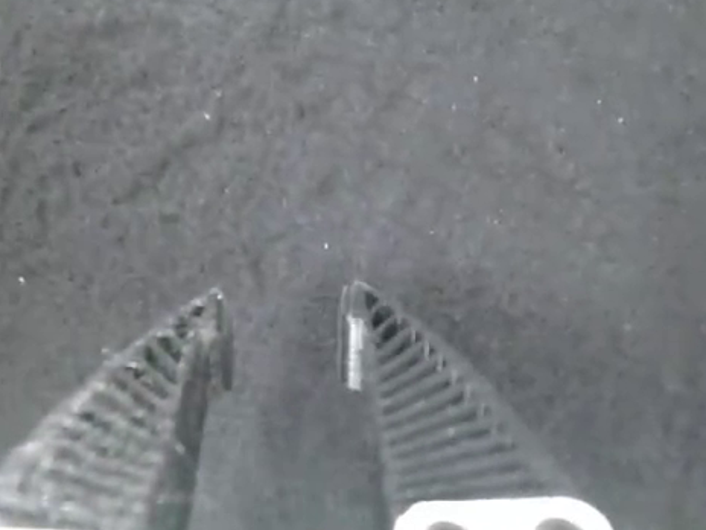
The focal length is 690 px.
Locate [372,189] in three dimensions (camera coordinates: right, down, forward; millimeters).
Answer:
(4, -16, 148)

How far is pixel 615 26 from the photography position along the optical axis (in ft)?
0.502

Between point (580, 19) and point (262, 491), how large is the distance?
0.121 meters

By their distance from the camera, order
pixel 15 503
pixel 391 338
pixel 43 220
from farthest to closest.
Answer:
pixel 43 220 → pixel 391 338 → pixel 15 503

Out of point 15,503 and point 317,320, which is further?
point 317,320

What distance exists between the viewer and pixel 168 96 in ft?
0.482

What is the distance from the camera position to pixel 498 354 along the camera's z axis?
5.76 inches

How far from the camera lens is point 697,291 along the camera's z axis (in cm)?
14.9

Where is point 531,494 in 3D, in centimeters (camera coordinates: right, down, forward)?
(2.1, 2.8, 8.8)

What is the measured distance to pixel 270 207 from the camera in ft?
0.481

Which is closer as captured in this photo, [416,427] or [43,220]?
[416,427]

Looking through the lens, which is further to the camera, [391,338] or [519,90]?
[519,90]

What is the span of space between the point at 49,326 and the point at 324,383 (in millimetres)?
59

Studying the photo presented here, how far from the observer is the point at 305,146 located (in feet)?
0.485

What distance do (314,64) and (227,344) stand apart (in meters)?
0.066

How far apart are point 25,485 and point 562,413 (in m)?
0.103

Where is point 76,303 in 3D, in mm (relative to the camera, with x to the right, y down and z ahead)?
(-59, 8, 143)

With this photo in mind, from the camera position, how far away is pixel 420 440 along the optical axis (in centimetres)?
9.5

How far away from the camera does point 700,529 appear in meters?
0.145

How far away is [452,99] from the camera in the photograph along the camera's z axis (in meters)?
0.150

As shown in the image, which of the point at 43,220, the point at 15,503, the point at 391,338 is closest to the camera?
the point at 15,503
